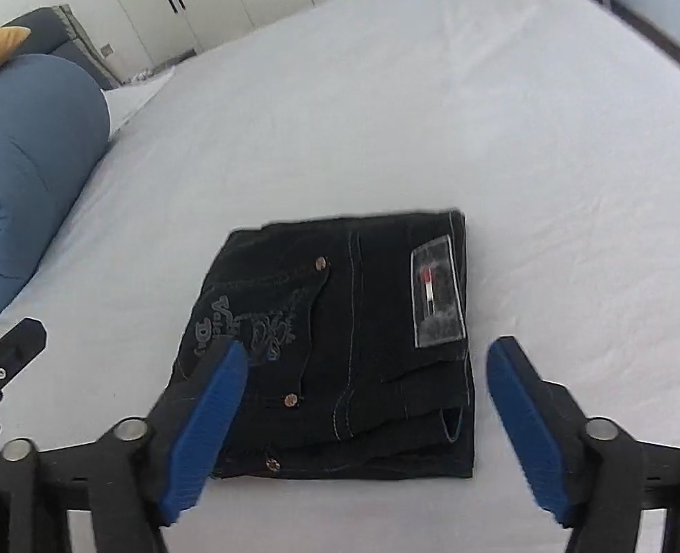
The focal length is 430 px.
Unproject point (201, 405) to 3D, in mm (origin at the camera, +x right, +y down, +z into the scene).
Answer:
(-31, 29, 90)

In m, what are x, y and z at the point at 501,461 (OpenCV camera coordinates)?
(0.104, 0.125, 0.249)

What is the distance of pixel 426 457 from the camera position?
0.247 meters

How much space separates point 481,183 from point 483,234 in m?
0.075

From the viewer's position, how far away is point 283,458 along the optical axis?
0.902 ft

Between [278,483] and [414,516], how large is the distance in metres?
0.107

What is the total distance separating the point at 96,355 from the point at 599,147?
2.192 feet

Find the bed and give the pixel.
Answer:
[620,201]

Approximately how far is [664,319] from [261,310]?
0.332m

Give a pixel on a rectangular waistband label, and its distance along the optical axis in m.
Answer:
(436, 288), 0.298 m

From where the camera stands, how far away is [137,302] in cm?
54.1

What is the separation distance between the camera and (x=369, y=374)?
0.285m

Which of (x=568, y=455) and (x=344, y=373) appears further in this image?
(x=344, y=373)

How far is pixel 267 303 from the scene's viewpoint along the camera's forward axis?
1.217 ft

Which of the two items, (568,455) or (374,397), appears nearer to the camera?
(568,455)

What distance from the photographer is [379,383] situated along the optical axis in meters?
0.277

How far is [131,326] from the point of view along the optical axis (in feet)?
1.673

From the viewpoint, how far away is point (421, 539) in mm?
236

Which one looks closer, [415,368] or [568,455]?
[568,455]
